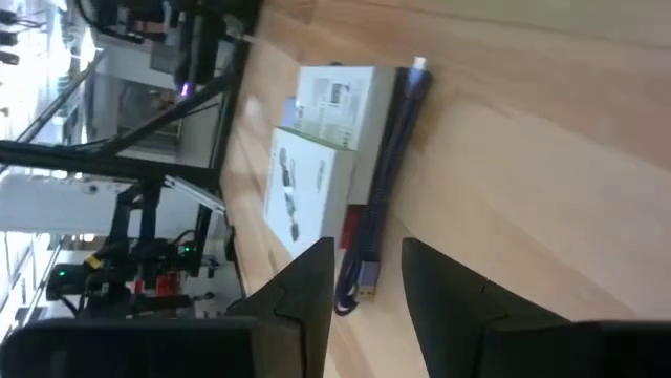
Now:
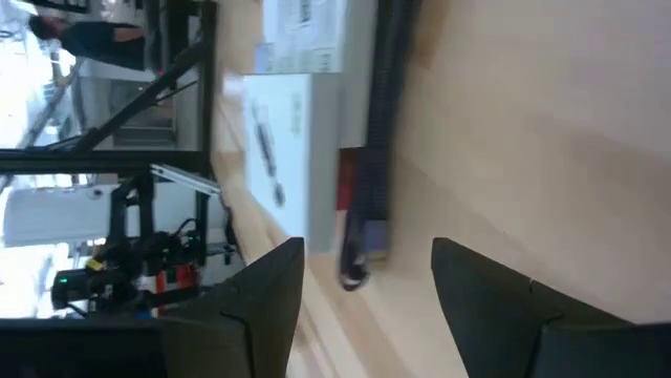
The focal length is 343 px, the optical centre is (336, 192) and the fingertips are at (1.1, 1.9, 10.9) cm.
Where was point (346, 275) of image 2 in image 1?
[339, 303]
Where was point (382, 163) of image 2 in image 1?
[380, 218]
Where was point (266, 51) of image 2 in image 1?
[297, 111]
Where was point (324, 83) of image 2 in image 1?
[345, 158]
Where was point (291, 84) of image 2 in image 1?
[319, 153]
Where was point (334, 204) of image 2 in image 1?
[339, 245]
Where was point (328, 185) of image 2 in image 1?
[337, 230]
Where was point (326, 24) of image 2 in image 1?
[350, 111]
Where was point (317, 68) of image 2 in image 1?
[339, 141]
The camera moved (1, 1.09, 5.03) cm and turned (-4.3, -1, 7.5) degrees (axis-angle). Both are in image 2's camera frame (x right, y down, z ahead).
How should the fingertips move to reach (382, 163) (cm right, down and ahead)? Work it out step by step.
In image 1: (380, 218)
Lens distortion: small
Without the rotation = (380, 218) rotated by (4.3, 1, -7.5) degrees = (387, 186)
Parallax in y = 186 - 163 = 23 px
Pixels from centre = 186 - 192 = -6 px
Depth = (focal length * move down - pixels from centre * move ahead) / parallax = (343 * 1.09 - (-6) * 5.03) / 23 = (373.87 - (-30.18)) / 23 = 404.05 / 23 = 17.6 cm
Right of the camera = (x - centre x) * depth / focal length = (382 - 336) * 17.6 / 343 = 2.4 cm
Down from the camera = (y - centre y) * depth / focal length = (163 - 192) * 17.6 / 343 = -1.5 cm
Offset = (right, down, depth) - fingertips = (2.4, -1.5, 17.6) - (1.1, 1.9, 10.9) = (1.3, -3.4, 6.7) cm
Is that point where the fingertips would close? no
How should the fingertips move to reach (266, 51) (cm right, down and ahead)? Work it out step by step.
In image 1: (297, 111)
Lens distortion: small
Without the rotation = (297, 111) rotated by (4.3, 1, -7.5) degrees = (290, 89)
Parallax in y = 89 - 51 = 38 px
Pixels from centre = 89 - 192 = -103 px
Depth = (focal length * move down - pixels from centre * move ahead) / parallax = (343 * 1.09 - (-103) * 5.03) / 38 = (373.87 - (-518.09)) / 38 = 891.96 / 38 = 23.5 cm
Right of the camera = (x - centre x) * depth / focal length = (266 - 336) * 23.5 / 343 = -4.8 cm
Down from the camera = (y - centre y) * depth / focal length = (51 - 192) * 23.5 / 343 = -9.7 cm
Offset = (right, down, depth) - fingertips = (-4.8, -9.7, 23.5) - (1.1, 1.9, 10.9) = (-5.9, -11.6, 12.6) cm
Is that point where the fingertips would close? no
